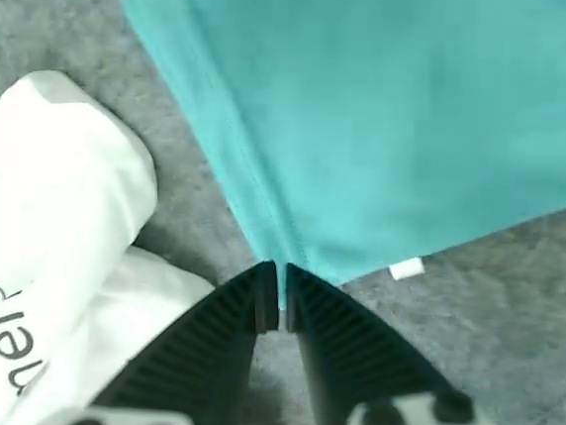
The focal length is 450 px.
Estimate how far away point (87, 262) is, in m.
0.16
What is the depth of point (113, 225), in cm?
15.9
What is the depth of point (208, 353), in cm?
9.4
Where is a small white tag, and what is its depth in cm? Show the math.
Position in the image: (406, 268)
Endpoints: (391, 273), (422, 264)
Apparent size = sqrt((422 - 391)^2 + (273 - 264)^2) = 32 px
Actual size ≈ 1.4 cm
Depth = focal length * actual size / apparent size = 450 * 1.4 / 32 = 19.7 cm
